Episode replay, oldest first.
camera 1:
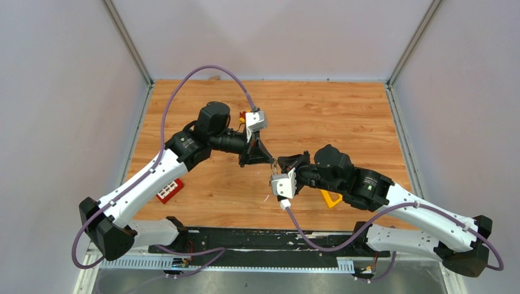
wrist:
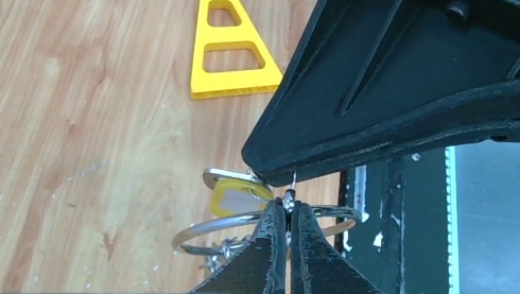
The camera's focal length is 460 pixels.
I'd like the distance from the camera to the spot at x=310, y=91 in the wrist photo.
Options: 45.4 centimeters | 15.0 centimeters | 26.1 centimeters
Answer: 15.0 centimeters
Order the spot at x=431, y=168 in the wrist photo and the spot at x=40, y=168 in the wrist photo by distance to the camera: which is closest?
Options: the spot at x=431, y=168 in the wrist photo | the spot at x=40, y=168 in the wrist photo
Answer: the spot at x=40, y=168 in the wrist photo
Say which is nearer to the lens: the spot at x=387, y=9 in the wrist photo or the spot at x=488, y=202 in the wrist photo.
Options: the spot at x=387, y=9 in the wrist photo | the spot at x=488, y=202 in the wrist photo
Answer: the spot at x=387, y=9 in the wrist photo
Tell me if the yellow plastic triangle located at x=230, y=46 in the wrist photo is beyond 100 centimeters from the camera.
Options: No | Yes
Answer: No
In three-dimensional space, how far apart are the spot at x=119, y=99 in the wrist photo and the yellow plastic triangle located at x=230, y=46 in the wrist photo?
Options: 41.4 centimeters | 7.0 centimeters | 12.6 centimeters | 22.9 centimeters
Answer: 12.6 centimeters
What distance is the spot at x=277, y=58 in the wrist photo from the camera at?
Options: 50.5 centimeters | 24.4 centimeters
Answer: 50.5 centimeters
